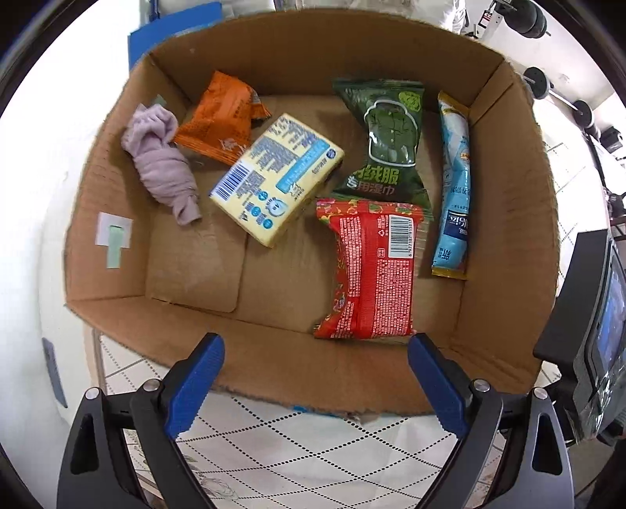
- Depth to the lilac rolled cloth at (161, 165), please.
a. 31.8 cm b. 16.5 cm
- b. 16.5 cm
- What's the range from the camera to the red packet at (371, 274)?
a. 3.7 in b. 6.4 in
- b. 6.4 in
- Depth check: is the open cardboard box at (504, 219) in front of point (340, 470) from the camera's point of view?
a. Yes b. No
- a. Yes
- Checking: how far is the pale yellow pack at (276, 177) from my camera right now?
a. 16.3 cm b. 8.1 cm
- a. 16.3 cm
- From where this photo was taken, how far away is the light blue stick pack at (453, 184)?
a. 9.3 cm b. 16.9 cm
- b. 16.9 cm
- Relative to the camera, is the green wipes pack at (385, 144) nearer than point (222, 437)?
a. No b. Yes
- b. Yes
